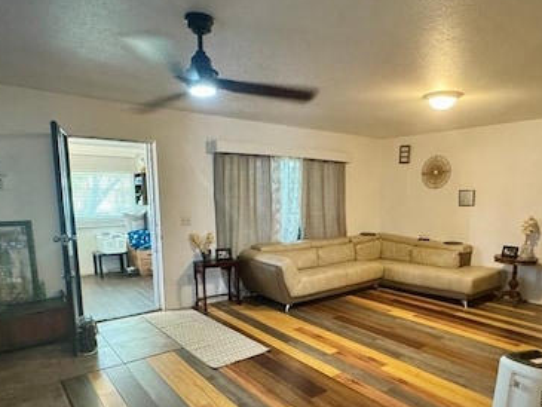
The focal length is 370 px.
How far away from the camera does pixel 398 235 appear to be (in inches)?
245

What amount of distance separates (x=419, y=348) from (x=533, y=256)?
2538 mm

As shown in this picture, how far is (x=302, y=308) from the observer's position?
15.1 feet

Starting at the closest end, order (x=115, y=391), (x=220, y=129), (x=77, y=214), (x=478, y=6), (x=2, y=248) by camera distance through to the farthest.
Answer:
1. (x=478, y=6)
2. (x=115, y=391)
3. (x=2, y=248)
4. (x=220, y=129)
5. (x=77, y=214)

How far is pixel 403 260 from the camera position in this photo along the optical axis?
5.60 meters

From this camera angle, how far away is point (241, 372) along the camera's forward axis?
9.60 feet

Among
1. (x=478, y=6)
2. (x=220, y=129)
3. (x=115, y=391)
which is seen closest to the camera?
(x=478, y=6)

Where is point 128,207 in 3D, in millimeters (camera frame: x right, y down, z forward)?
(-2649, 156, 7435)

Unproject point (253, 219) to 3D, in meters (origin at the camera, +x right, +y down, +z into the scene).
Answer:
(-0.22, 0.27, 5.32)

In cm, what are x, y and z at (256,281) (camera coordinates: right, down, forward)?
(-17, 106, 483)

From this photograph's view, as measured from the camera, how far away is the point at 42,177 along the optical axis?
399cm

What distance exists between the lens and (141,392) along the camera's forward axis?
8.80ft

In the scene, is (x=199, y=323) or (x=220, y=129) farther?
(x=220, y=129)

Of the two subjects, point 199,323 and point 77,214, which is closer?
point 199,323

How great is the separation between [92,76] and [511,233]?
5115 millimetres

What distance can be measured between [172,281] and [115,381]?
1860 mm

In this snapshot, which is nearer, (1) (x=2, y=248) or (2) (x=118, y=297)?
(1) (x=2, y=248)

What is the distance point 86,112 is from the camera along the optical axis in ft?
13.9

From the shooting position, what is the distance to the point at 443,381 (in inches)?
102

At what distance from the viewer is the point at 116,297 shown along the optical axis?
533 centimetres

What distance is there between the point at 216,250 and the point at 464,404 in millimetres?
3471

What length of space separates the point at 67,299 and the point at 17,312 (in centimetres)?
42

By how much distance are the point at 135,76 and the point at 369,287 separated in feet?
13.4
